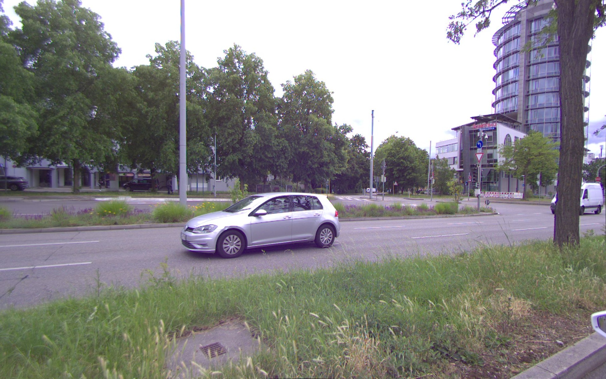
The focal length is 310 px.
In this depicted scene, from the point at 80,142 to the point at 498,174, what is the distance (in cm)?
7280

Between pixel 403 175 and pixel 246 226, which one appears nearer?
pixel 246 226

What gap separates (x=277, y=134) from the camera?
3429cm

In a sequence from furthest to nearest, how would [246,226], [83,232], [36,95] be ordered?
[36,95] → [83,232] → [246,226]

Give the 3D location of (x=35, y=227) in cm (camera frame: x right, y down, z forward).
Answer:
(-918, 118, 1056)

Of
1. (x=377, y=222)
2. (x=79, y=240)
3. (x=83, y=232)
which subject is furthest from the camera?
(x=377, y=222)

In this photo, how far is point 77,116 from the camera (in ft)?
78.4

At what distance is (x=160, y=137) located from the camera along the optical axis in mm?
32524

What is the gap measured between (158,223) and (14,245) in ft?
16.1

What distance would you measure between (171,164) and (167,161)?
1.92ft

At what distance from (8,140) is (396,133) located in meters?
70.2

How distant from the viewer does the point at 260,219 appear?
23.9ft

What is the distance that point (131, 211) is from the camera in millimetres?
12742

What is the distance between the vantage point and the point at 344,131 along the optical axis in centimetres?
3677

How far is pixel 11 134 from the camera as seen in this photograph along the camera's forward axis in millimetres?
19449

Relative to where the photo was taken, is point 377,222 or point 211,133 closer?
point 377,222

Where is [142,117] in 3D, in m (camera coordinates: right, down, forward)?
(-15.18, -6.66, 28.94)

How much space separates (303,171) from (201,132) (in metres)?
11.6

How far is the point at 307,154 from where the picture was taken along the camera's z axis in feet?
113

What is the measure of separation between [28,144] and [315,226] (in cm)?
2819

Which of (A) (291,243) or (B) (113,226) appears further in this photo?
(B) (113,226)

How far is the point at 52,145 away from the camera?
75.3 feet

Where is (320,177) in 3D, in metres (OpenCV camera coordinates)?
(1.74, -1.60, 36.46)
